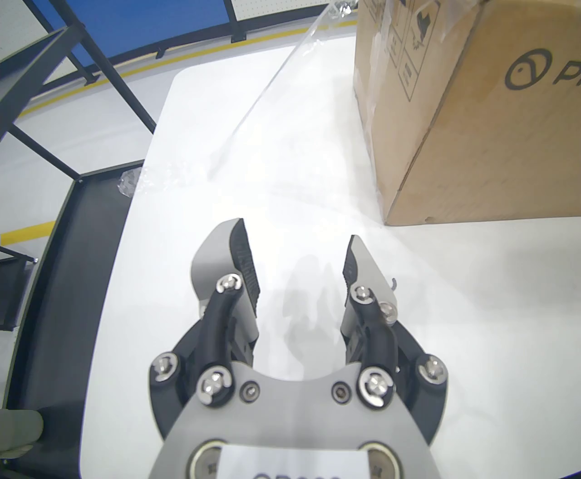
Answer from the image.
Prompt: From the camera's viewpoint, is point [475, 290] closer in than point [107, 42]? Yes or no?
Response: Yes.

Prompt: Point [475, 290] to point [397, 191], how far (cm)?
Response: 10.5 cm.

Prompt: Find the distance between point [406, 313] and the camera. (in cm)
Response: 17.1 cm.

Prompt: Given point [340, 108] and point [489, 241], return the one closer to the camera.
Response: Point [489, 241].

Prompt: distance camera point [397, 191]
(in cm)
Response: 16.0 cm.

